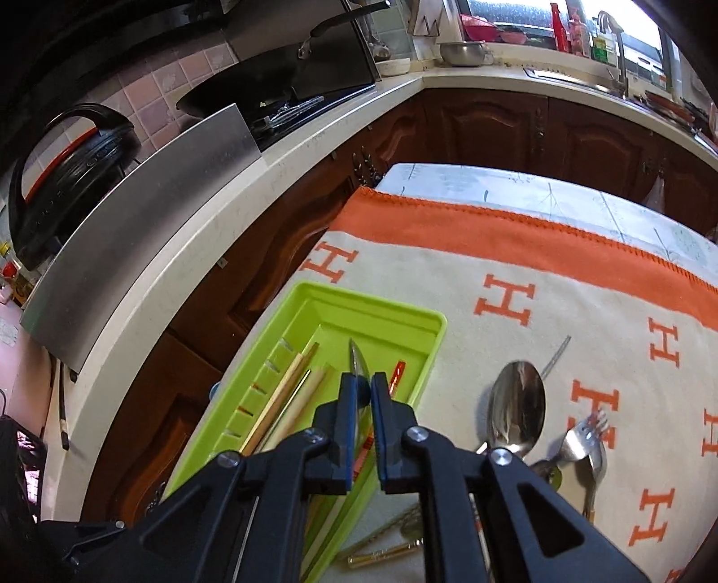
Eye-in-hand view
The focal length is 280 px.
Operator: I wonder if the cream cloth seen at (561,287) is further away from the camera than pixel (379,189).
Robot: no
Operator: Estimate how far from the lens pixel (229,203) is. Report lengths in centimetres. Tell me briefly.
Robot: The depth of pixel (229,203) is 23.5cm.
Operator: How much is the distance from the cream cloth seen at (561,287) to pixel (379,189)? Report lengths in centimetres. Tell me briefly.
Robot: Straight-line distance, the cream cloth seen at (561,287) to pixel (379,189): 26.8cm.
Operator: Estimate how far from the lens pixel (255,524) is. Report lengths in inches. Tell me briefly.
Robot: The range from the camera to pixel (255,524) is 1.7in.
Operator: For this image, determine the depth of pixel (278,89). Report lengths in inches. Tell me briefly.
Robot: The depth of pixel (278,89) is 16.7in.
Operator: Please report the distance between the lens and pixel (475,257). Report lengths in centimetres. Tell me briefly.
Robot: Pixel (475,257) lies at roughly 23.4cm from the camera.
